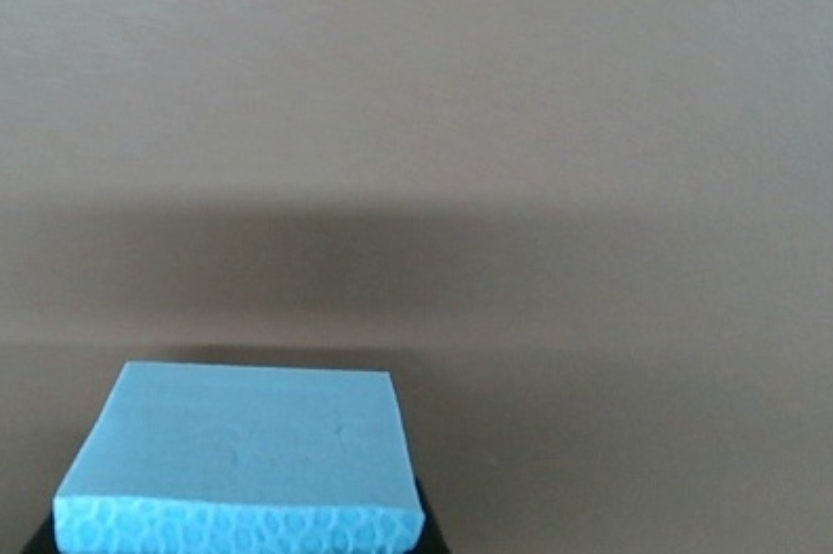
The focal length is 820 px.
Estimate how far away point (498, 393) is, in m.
0.232
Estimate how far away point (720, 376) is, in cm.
23.9
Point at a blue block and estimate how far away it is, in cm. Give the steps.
Location: (238, 513)
Endpoints: (57, 533), (418, 533)
Size in the image = 418 - 57 = 361 px
True size: about 5.8 cm
Distance = focal length * true size / size in the image = 820 * 5.8 / 361 = 13.2 cm
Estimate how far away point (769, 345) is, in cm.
23.9
